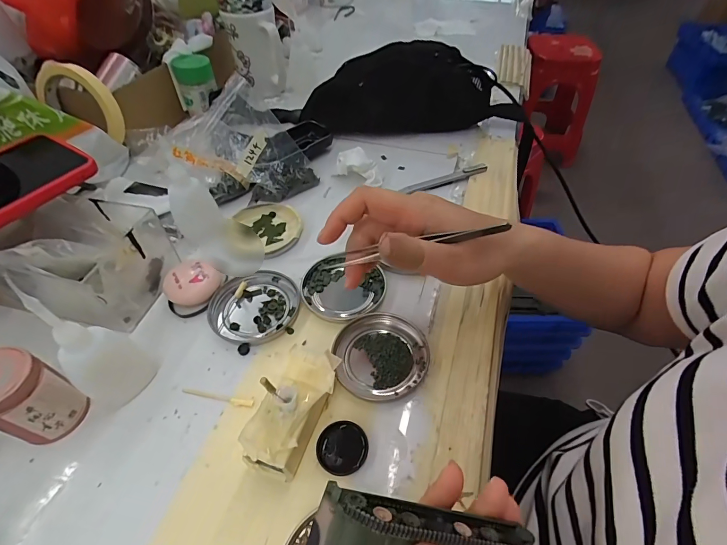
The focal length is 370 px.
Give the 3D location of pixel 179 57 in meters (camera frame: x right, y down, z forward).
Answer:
(-0.247, -0.290, 0.525)

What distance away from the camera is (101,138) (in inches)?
17.79

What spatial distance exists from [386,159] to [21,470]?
1.510 ft

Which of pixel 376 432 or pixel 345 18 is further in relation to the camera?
pixel 345 18

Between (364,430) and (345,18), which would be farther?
(345,18)

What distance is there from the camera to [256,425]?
243mm

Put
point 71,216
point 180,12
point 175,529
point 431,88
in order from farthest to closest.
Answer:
1. point 180,12
2. point 431,88
3. point 71,216
4. point 175,529

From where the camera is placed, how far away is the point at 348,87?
0.551 meters

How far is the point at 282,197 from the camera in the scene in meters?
0.449

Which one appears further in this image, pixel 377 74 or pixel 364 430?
pixel 377 74

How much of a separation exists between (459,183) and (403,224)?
251mm

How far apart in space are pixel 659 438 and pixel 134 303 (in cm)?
40.1

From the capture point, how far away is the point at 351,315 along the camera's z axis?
0.337 m

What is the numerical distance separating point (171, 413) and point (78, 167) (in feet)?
0.815

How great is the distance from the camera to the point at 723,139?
1810 millimetres

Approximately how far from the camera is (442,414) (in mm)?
275

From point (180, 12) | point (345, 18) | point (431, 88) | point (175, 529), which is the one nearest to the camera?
point (175, 529)

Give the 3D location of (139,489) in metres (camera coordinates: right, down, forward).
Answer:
(-0.150, 0.148, 0.252)

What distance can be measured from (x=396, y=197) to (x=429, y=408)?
0.528ft

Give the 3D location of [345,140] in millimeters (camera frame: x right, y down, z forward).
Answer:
(-25, -188, 536)

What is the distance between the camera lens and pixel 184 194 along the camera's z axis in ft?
1.217

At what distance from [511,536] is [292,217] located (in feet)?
1.145

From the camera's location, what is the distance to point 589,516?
0.761ft
